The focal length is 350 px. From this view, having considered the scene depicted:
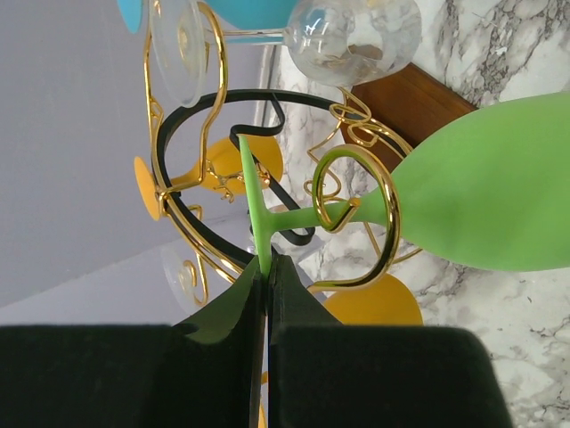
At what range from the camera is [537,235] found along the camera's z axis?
133mm

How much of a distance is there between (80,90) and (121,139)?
92mm

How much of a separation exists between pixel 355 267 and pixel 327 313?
48.1 centimetres

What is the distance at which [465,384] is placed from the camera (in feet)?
0.098

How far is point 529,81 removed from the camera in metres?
0.295

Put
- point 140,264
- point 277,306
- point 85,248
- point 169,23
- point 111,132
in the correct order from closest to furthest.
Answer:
point 277,306 < point 169,23 < point 111,132 < point 85,248 < point 140,264

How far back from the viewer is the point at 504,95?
0.313 meters

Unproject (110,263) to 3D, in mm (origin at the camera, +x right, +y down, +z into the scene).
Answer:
(-342, 86, 670)

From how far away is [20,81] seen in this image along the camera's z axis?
0.408m

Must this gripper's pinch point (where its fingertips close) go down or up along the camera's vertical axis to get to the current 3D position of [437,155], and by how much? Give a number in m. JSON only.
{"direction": "up", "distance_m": 0.044}

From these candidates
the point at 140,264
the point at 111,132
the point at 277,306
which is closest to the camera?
the point at 277,306

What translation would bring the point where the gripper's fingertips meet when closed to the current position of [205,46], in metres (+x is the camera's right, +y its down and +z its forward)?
(-0.036, -0.107, 0.030)

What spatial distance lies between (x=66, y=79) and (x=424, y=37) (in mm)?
426

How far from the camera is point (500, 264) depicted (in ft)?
0.482

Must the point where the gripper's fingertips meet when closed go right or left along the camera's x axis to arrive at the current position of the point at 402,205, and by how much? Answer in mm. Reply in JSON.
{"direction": "right", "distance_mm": 55}

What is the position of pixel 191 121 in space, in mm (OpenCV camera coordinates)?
(-161, -162, 583)

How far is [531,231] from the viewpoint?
0.434 feet

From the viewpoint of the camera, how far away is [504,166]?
0.423 feet

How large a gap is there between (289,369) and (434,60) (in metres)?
0.397

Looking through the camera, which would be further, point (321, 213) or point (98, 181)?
point (98, 181)

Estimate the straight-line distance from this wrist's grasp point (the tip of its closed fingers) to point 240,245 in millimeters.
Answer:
618

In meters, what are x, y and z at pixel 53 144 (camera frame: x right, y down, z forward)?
(-0.321, -0.102, 0.474)

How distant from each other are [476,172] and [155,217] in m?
0.356

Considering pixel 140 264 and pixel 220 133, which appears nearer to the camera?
pixel 220 133

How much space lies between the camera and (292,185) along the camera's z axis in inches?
24.43

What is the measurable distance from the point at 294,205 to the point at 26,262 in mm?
520

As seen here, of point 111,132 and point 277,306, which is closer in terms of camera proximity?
point 277,306
